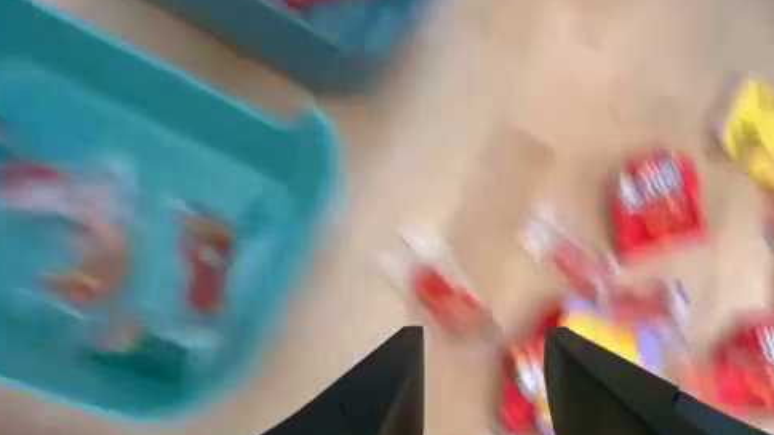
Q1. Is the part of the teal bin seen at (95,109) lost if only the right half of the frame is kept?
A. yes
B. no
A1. A

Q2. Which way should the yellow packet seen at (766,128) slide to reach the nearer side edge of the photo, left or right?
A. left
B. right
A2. B

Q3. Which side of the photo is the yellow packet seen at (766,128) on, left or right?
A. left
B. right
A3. B

